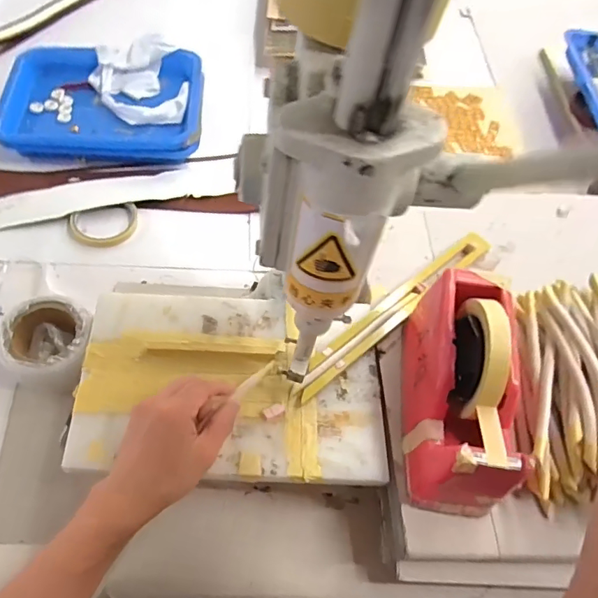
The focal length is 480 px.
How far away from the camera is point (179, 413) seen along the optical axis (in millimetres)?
367

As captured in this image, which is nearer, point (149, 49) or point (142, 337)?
point (142, 337)

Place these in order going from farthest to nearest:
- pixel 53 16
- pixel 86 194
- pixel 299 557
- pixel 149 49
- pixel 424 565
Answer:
pixel 53 16 > pixel 149 49 > pixel 86 194 > pixel 299 557 > pixel 424 565

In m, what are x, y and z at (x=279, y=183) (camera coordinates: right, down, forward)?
(-0.013, -0.063, 0.294)

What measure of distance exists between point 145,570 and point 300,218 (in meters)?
0.347

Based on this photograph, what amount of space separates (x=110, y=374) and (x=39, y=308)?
0.132 meters

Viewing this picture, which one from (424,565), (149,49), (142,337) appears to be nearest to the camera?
(424,565)

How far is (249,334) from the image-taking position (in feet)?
1.643

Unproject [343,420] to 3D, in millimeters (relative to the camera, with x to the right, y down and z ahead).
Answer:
(42, 120, 455)

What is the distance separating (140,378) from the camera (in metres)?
0.450

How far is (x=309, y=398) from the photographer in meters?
0.458

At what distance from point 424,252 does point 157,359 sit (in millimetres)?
337

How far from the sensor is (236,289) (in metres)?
0.613

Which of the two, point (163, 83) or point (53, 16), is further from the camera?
point (53, 16)

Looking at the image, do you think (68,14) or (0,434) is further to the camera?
(68,14)

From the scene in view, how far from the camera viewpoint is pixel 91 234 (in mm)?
623

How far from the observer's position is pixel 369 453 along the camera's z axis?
1.435 feet

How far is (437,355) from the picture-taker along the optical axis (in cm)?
42.5

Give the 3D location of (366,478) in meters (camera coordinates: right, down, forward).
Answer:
(0.061, 0.165, 0.422)

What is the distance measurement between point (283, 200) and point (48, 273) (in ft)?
1.324

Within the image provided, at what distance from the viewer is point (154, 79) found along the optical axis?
2.560 feet

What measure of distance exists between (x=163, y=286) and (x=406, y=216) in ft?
1.029

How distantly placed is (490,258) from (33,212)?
0.575m
